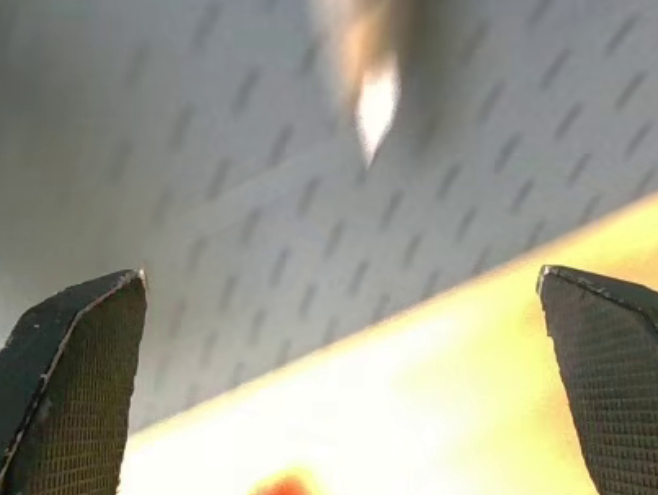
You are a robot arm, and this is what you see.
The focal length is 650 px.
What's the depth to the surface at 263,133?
It's 236 mm away.

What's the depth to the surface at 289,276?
It's 290 mm away.

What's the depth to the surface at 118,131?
It's 223 mm away.

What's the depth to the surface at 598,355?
It's 90 mm away.

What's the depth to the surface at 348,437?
It's 276 mm away.

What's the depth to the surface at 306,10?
It's 206 mm away.

